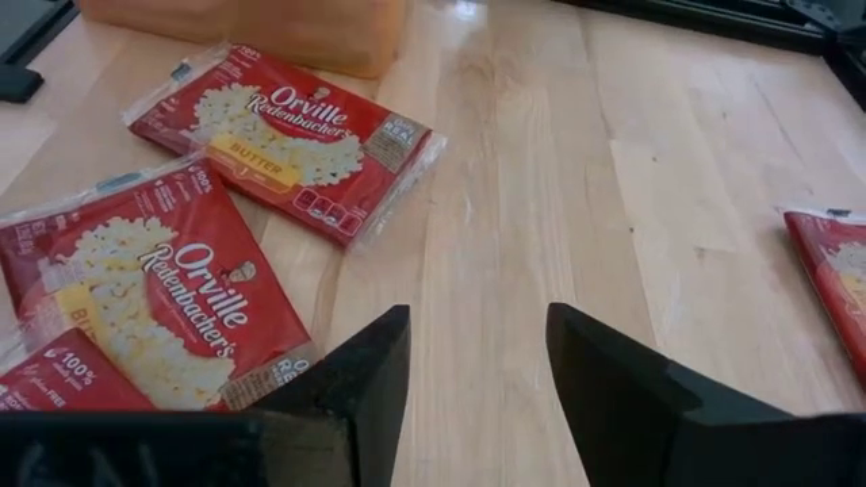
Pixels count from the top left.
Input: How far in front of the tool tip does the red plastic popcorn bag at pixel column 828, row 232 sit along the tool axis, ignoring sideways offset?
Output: 199mm.
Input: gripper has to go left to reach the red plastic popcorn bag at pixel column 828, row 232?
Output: No.
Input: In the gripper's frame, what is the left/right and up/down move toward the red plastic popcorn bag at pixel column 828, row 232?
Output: 269mm right, 44mm down.
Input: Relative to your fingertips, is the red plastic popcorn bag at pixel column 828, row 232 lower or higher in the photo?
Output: Higher.
